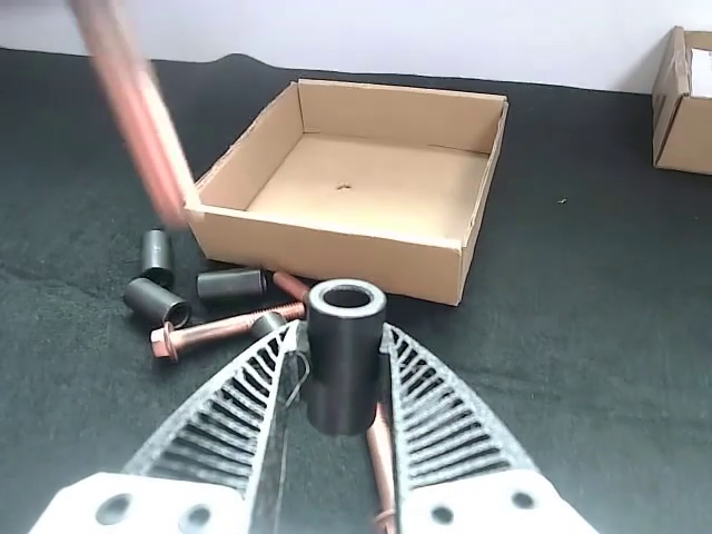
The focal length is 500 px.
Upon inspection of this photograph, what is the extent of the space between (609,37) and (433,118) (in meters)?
0.17

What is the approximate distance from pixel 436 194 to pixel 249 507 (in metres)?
0.27

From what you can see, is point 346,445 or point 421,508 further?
point 346,445

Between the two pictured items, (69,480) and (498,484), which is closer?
(498,484)

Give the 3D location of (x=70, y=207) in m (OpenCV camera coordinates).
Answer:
(-0.202, -0.040, 0.340)

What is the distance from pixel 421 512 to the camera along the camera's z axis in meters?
0.07

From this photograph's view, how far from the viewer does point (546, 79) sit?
431 millimetres

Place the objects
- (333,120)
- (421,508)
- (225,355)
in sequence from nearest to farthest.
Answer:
1. (421,508)
2. (225,355)
3. (333,120)

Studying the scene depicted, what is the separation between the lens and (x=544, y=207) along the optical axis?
0.31 m

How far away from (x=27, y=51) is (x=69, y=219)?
15.19 inches

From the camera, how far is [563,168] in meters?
0.34

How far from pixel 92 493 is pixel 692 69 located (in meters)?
0.41

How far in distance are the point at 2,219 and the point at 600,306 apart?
375 millimetres

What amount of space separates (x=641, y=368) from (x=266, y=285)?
186mm

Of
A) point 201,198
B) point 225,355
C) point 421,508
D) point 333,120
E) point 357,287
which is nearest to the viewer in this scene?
point 421,508

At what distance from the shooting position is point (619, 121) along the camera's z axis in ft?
1.25

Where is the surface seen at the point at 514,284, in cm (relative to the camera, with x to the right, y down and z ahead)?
(7.7, 0.9, 26.8)

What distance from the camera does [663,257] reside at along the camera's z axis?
27.5cm

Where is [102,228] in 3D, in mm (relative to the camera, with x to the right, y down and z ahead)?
(-170, -25, 321)

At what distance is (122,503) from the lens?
0.07 m

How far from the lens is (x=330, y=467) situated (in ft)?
0.67

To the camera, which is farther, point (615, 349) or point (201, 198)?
point (201, 198)

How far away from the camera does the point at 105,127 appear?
0.42 metres
